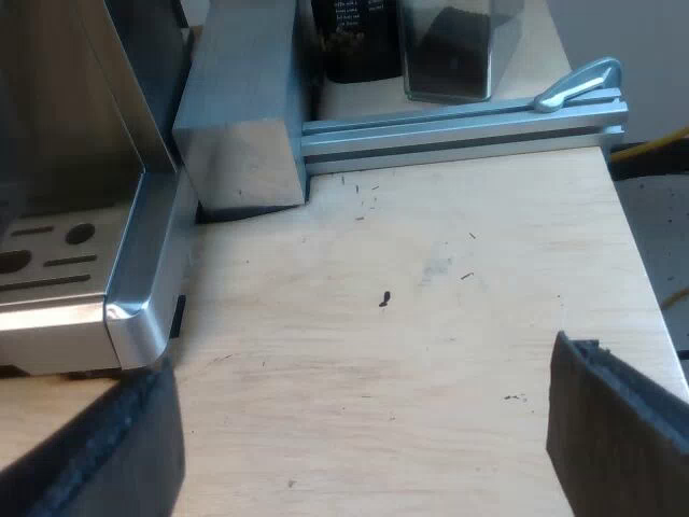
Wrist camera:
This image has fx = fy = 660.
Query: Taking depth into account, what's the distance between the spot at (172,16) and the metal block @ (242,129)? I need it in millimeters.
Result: 128 millimeters.
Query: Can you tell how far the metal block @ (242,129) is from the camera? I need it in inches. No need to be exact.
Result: 18 inches.
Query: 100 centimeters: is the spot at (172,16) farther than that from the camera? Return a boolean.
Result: False
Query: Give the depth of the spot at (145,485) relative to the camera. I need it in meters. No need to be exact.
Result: 0.09 meters.
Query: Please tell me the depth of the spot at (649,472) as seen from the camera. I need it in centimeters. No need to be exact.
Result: 8 centimeters.
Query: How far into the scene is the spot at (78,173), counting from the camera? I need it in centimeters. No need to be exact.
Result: 46 centimeters.
